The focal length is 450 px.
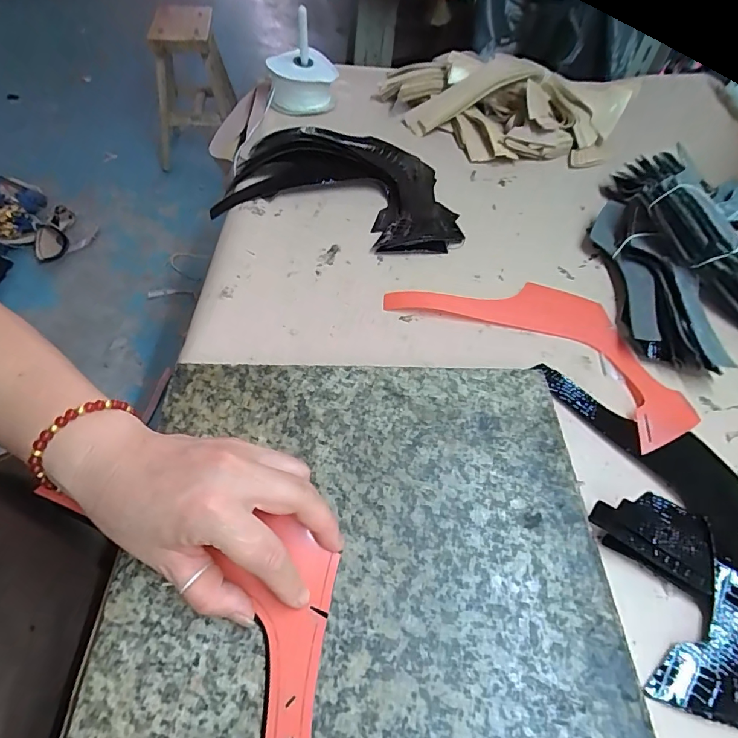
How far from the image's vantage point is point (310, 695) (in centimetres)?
23.3

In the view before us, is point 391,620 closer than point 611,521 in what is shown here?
Yes

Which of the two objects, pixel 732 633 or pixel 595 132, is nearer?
pixel 732 633

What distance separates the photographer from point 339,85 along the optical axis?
2.307ft

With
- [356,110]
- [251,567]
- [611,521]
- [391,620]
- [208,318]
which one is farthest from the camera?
[356,110]

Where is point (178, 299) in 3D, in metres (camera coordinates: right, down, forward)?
(-0.581, -0.213, 1.366)

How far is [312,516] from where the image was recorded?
0.254 meters

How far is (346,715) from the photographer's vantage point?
23.2cm

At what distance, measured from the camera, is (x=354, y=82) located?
68.7 centimetres

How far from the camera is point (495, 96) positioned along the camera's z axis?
623 millimetres

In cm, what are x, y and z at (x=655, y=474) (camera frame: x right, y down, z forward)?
(22.0, 8.1, 34.4)

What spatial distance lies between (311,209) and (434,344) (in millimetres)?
233

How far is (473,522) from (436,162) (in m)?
0.473

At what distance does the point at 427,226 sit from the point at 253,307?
0.211 metres

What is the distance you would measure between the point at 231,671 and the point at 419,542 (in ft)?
0.415

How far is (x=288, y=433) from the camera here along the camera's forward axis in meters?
0.324

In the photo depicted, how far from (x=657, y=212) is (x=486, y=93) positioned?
30.4 centimetres

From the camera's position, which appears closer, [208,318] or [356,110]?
[208,318]

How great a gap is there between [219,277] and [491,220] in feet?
1.035

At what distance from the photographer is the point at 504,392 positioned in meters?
0.356

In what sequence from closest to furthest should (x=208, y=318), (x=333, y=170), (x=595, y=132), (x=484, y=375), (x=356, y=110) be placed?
(x=484, y=375)
(x=208, y=318)
(x=333, y=170)
(x=595, y=132)
(x=356, y=110)

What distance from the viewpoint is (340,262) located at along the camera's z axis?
470mm

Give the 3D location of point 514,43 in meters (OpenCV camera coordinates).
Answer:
(0.393, -0.879, 1.208)
